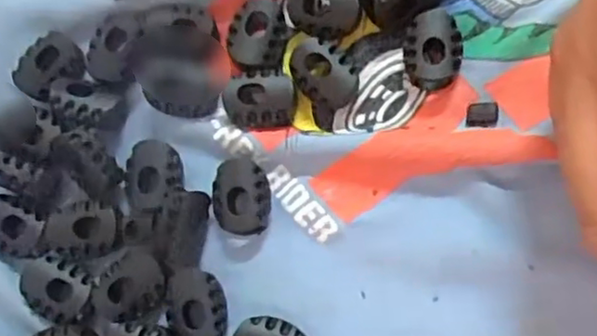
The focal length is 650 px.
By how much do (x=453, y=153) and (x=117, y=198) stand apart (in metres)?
0.100

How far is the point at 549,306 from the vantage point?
0.178 m

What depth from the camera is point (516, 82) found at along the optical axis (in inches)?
7.54

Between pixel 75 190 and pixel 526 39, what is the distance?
0.466 feet

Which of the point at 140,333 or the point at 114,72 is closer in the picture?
the point at 140,333

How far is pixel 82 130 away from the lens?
0.626 feet

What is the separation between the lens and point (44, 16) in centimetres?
21.0

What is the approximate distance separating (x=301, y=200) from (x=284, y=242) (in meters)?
0.013

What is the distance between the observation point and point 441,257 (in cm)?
18.4

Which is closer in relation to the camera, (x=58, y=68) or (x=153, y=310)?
(x=153, y=310)

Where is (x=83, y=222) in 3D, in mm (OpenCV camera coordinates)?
(-64, 16, 193)

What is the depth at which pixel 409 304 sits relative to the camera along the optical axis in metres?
0.184

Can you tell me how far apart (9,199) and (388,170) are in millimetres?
114

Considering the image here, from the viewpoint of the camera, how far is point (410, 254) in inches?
7.30

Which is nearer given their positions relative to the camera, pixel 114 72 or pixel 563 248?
pixel 563 248

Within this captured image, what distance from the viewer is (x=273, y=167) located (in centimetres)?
19.6

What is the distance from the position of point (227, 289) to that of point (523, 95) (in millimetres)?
104

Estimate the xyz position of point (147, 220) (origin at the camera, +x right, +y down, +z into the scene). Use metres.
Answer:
(-0.044, 0.015, 0.191)

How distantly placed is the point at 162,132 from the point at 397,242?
0.260 feet

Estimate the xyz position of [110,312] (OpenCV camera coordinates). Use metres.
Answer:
(-0.054, 0.041, 0.186)

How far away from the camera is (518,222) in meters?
0.184
